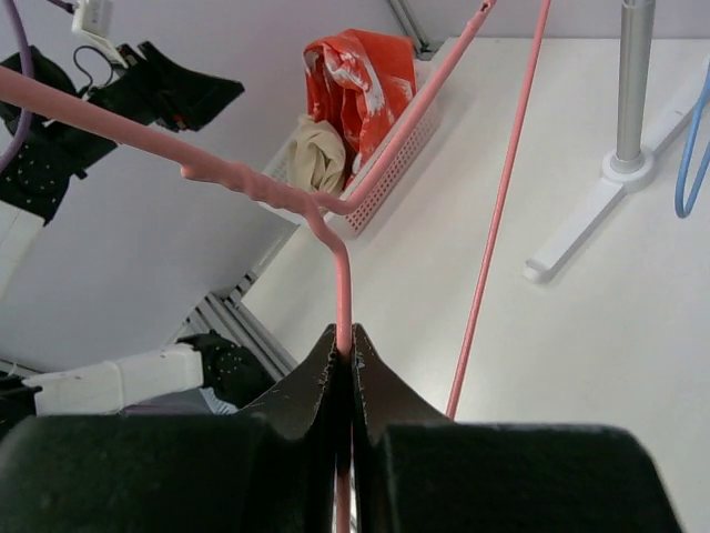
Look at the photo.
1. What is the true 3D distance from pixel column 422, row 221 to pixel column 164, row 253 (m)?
about 0.50 meters
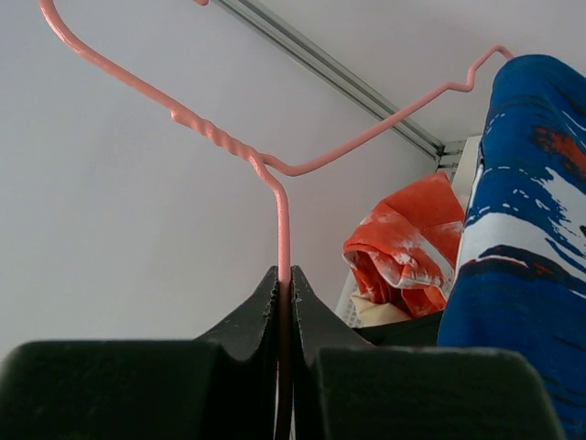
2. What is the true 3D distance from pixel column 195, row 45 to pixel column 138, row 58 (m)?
about 0.09 meters
